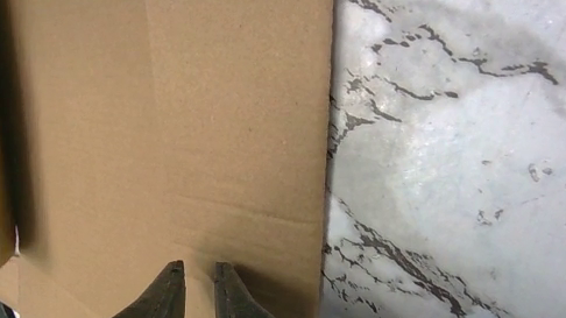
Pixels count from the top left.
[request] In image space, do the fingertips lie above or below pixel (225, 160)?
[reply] Below.
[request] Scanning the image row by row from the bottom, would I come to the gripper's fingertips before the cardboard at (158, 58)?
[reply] Yes.
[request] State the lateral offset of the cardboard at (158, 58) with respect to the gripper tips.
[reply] Left by 1.4 cm.
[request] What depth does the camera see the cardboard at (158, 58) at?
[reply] 15.8 cm.
